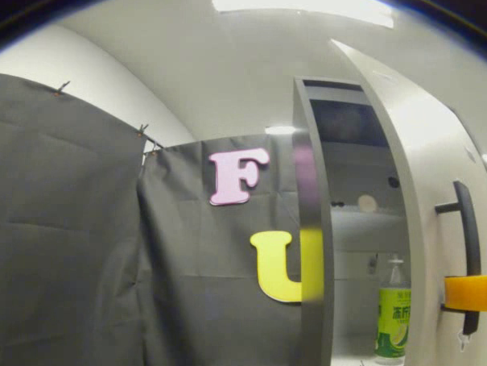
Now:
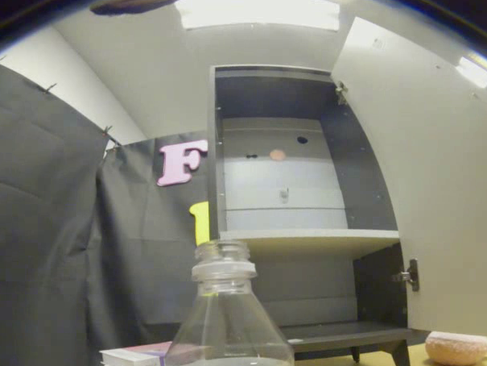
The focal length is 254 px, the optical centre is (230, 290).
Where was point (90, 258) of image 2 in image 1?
[141, 292]
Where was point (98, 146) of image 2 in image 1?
[135, 150]
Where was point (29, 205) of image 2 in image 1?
[63, 244]
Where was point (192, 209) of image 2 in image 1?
[254, 239]
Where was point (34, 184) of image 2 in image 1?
[64, 216]
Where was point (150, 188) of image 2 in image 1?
[202, 207]
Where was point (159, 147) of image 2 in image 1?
[208, 155]
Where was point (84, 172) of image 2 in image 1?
[123, 187]
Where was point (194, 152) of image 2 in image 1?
[251, 164]
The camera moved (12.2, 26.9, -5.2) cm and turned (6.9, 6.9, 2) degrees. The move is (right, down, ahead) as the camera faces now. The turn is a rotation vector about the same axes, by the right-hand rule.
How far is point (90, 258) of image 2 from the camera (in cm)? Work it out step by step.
Same point in image 1: (141, 292)
Lens distortion: too large to triangulate
Estimated depth ≈ 87.7 cm
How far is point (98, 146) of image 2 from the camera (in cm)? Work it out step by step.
Same point in image 1: (135, 150)
Lens distortion: too large to triangulate
Estimated depth ≈ 96.6 cm
